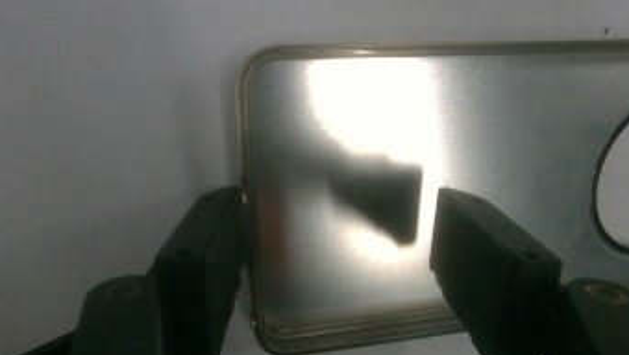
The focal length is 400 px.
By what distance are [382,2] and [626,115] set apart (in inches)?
3.16

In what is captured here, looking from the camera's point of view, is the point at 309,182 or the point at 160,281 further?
the point at 309,182

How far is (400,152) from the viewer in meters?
0.110

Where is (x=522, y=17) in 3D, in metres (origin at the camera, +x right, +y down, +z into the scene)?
(0.053, -0.041, 0.105)

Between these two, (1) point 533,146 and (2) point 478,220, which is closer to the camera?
(2) point 478,220

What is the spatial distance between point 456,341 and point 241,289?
7.1cm

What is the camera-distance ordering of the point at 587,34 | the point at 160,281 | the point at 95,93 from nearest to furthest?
the point at 160,281, the point at 95,93, the point at 587,34

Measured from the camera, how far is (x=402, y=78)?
4.11 inches

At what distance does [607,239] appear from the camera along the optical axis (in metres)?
0.131

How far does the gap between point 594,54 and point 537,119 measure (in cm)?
2.2

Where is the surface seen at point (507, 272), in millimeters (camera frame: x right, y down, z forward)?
(32, 16, 67)

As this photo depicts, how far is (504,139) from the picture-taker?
115 millimetres

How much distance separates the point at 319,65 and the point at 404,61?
0.022 metres

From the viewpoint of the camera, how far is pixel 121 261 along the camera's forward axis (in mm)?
101

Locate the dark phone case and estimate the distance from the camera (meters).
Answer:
[465,180], 0.115 meters

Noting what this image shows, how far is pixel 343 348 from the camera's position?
0.391ft

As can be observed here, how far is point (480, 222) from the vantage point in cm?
7.7

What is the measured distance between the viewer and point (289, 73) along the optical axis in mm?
98
